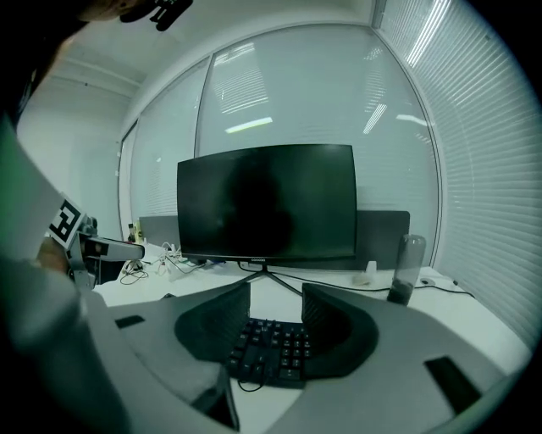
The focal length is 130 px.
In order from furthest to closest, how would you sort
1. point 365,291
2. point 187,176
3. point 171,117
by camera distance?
point 171,117 → point 187,176 → point 365,291

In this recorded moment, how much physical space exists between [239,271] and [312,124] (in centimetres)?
71.5

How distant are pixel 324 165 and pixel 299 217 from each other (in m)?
0.17

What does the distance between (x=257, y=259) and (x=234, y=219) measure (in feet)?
0.48

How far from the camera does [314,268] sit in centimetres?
48.8

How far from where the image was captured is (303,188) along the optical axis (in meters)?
0.36

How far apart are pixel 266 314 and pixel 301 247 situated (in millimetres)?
213

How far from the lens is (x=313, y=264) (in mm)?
484

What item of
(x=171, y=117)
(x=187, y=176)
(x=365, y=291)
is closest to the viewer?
(x=365, y=291)

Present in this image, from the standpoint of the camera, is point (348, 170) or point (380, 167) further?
point (380, 167)

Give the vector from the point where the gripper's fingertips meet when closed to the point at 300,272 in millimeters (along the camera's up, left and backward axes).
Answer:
(-161, -118, -380)

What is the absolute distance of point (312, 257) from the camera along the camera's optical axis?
37.1 cm

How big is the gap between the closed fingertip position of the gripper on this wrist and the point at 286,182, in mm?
310

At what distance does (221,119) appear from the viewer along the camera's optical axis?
59.0cm

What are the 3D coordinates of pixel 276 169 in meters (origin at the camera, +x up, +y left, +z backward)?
(0.147, -0.012, -0.368)

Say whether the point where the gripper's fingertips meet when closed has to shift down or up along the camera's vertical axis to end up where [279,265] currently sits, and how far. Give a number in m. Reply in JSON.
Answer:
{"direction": "down", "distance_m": 0.149}

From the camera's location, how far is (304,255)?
0.37 m

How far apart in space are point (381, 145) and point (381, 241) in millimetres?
391

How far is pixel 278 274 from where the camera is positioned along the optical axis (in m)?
0.48

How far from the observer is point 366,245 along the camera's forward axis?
41.2 cm

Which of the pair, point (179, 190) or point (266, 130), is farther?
point (266, 130)

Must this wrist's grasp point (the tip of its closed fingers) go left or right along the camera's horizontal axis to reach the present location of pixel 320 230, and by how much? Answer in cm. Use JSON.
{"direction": "right", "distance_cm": 14.9}

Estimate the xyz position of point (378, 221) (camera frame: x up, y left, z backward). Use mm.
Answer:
(-9, -386, -387)

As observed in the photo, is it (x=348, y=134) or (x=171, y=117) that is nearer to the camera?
(x=348, y=134)

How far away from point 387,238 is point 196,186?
720 mm

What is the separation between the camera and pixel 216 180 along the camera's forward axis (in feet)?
1.28

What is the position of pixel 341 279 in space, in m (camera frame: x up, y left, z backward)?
(-0.221, -0.254, -0.413)
